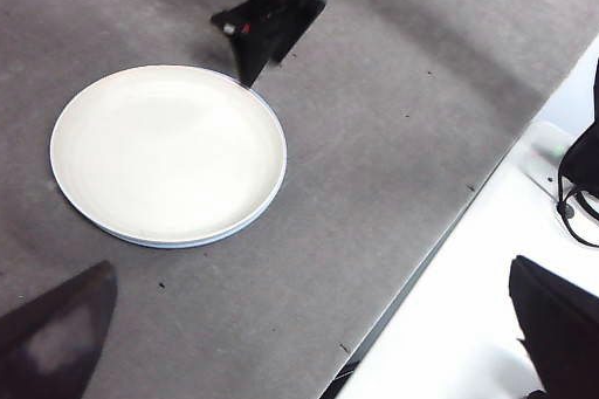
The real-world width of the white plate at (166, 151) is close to 210 mm.
